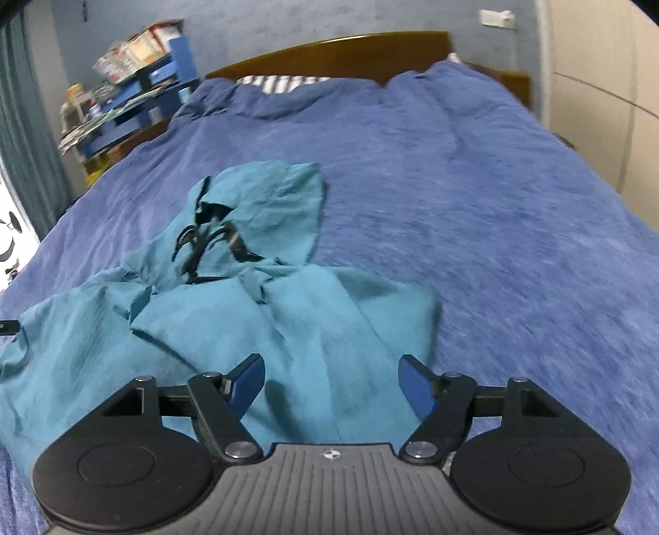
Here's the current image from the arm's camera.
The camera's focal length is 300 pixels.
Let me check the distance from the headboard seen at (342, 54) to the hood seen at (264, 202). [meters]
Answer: Best guess: 1.481 meters.
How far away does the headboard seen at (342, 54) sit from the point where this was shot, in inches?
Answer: The depth is 53.6 inches.
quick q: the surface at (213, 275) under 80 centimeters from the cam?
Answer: Yes
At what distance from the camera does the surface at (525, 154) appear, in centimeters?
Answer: I'd estimate 44.0 centimeters.
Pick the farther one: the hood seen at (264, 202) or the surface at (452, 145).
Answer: Farther: the surface at (452, 145)
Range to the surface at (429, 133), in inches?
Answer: Looks like 28.0 inches.
